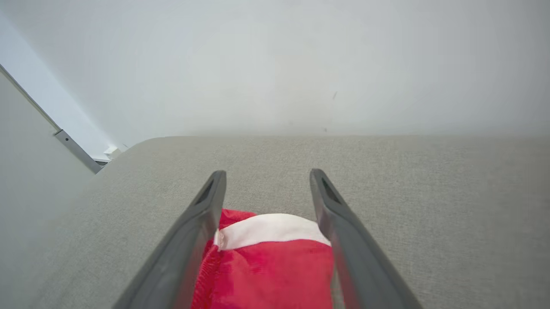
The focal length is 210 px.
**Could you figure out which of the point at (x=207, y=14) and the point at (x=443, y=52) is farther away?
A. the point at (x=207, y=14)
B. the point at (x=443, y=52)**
A.

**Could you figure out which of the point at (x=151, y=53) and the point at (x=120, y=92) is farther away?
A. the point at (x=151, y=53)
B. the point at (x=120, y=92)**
B.

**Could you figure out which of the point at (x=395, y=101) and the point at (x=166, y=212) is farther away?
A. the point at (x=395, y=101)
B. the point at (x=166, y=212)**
A.

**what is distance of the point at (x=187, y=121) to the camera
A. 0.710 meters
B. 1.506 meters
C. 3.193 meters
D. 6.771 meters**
A.

